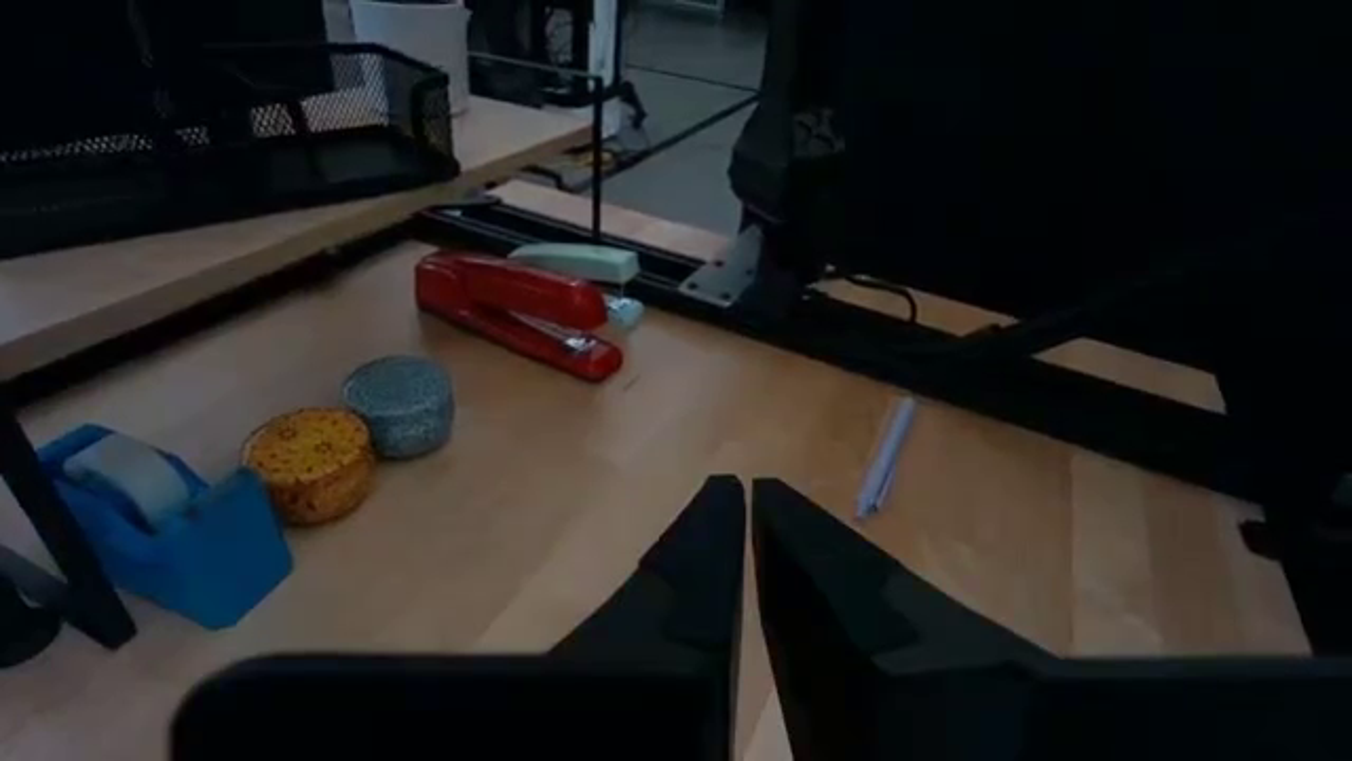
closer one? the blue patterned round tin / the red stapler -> The blue patterned round tin.
